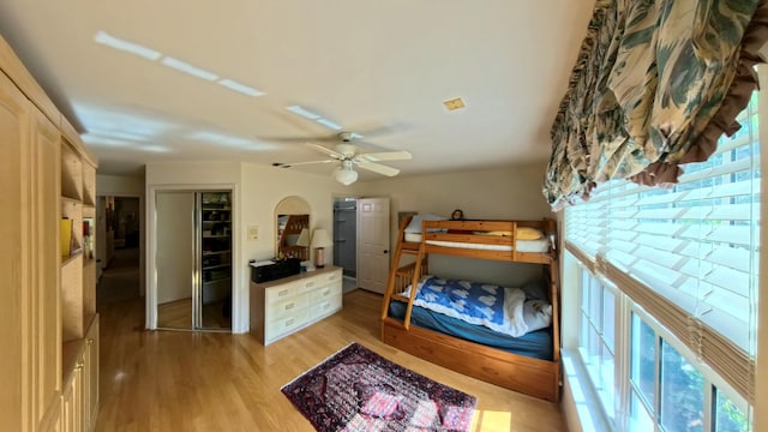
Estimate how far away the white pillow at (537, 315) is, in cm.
238.9
